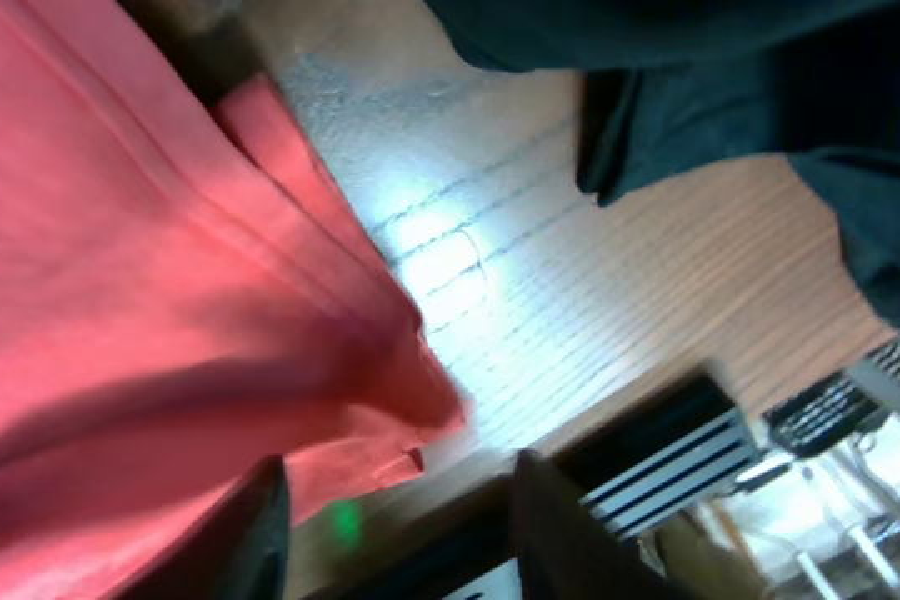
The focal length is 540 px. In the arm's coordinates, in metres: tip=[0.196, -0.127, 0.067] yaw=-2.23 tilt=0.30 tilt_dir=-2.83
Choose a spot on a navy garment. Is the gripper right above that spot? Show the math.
Navy garment: pixel (729, 77)
Spot straight below the gripper: (332, 273)
Gap right in the image: about 0.112 m
Gap up in the image: about 0.049 m
Image right, in the arm's axes = (cos(yaw), sin(yaw)) = (cos(-2.23), sin(-2.23)) = (-0.612, -0.790)
Image up, in the arm's axes = (-sin(yaw), cos(yaw)) = (0.790, -0.612)
Move = gap right * image right + gap up * image up = 0.112 * (-0.612, -0.790) + 0.049 * (0.790, -0.612) = (-0.030, -0.118) m
New position = tip + move = (0.196, -0.127) + (-0.030, -0.118) = (0.166, -0.245) m
Distance to move = sqrt((-0.030)^2 + (-0.118)^2) = 0.122 m
Lined up (within 0.02 m)? 0.122 >= 0.02, so no
